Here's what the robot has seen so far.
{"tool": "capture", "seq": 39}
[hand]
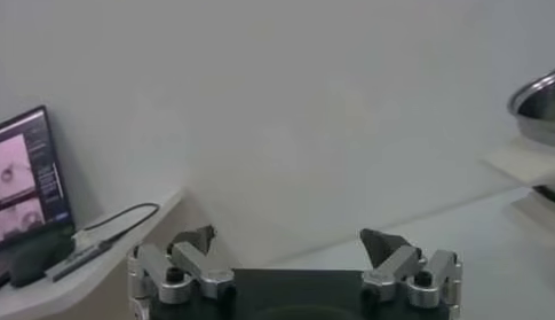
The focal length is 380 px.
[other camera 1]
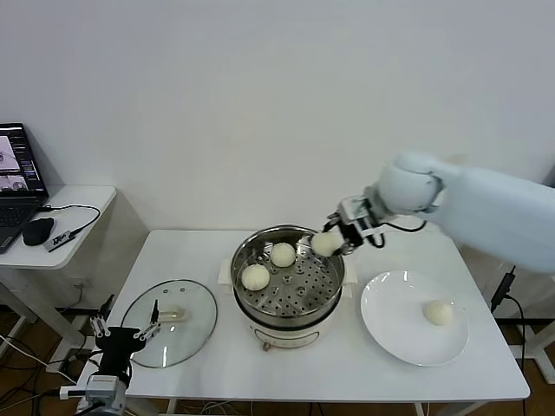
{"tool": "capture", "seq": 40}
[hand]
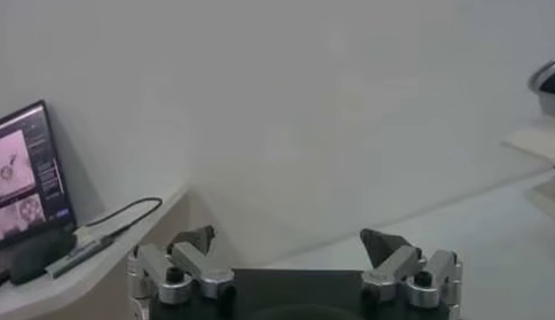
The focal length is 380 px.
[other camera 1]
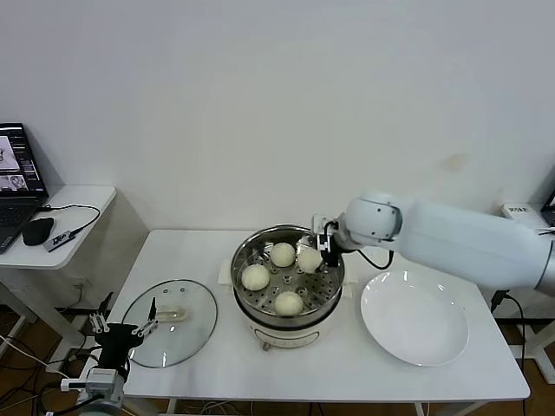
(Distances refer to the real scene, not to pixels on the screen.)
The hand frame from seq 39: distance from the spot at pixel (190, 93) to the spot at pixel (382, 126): 362 millimeters
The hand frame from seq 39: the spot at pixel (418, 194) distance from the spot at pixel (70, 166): 697 millimeters
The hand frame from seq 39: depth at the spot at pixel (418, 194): 685 millimeters
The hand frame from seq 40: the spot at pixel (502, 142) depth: 341 millimeters
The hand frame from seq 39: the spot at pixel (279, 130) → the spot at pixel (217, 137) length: 123 millimeters
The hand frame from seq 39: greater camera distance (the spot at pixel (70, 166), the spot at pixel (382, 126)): the spot at pixel (70, 166)
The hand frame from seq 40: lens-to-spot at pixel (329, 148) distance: 680 millimeters
